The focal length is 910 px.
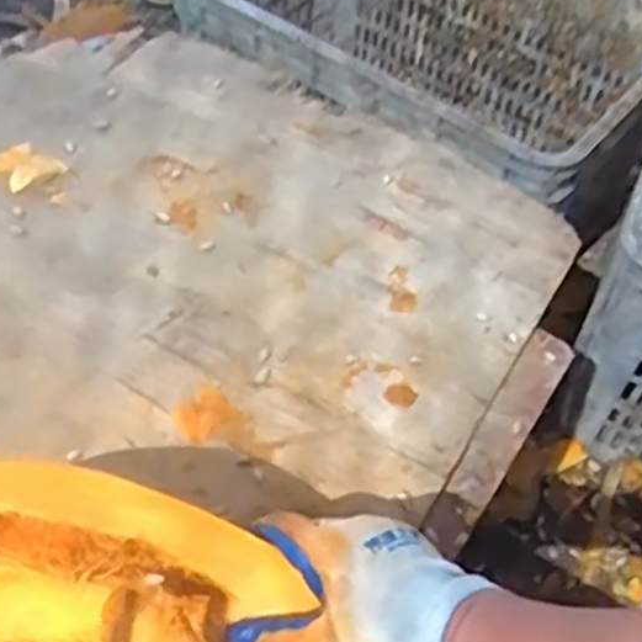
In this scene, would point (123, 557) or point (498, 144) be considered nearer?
point (123, 557)

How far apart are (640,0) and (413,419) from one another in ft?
2.382

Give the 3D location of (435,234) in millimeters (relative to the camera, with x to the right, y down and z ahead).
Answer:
(97, -72, 778)

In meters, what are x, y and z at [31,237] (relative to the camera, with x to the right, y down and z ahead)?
(-0.234, -0.067, 0.740)

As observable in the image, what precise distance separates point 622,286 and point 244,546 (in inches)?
20.47

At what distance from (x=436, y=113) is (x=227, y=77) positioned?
21.7 centimetres

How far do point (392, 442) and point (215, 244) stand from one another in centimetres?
22.7

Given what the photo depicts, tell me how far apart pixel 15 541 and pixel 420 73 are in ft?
3.673

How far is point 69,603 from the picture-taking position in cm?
50.2

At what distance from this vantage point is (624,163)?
1.092 meters

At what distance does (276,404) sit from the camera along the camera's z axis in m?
0.645

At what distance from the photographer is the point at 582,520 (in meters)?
0.952

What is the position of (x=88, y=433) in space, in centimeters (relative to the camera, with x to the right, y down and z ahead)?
(-15.8, 7.7, 61.0)

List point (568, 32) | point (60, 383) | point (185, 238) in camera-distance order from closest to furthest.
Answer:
point (60, 383) → point (185, 238) → point (568, 32)

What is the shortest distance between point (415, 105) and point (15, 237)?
0.444 metres

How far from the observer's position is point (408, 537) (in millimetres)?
470

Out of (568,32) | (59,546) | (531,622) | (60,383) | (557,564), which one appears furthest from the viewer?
(568,32)

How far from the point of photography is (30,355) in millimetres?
654

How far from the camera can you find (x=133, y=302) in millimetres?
693

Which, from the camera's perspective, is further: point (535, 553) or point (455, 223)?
point (535, 553)

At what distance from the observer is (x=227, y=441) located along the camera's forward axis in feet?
2.019

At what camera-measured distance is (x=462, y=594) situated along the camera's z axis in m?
0.435
